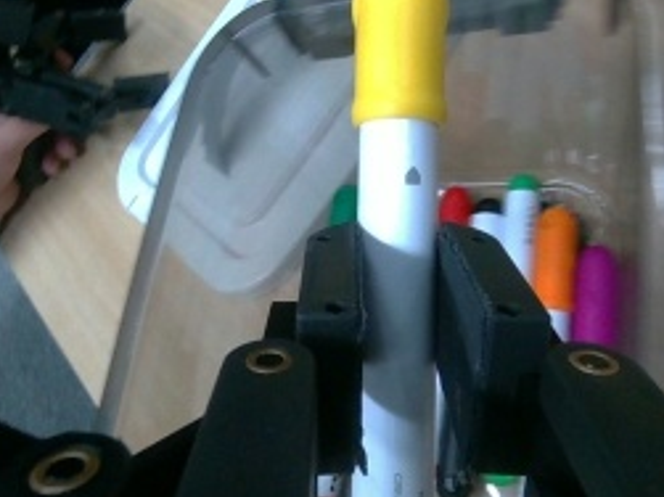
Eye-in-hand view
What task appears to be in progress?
Handling markers at a plastic container.

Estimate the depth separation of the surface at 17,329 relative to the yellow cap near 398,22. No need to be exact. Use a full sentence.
Relative to the yellow cap near 398,22, the surface at 17,329 is further back by 52 inches.

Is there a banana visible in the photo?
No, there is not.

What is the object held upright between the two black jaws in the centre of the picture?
It is a white marker with a yellow cap.

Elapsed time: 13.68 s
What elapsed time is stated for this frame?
The stated elapsed time is 13.68 s.

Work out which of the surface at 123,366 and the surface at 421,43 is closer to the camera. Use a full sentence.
For the surface at 123,366 versus the surface at 421,43, closer to the camera is the surface at 421,43.

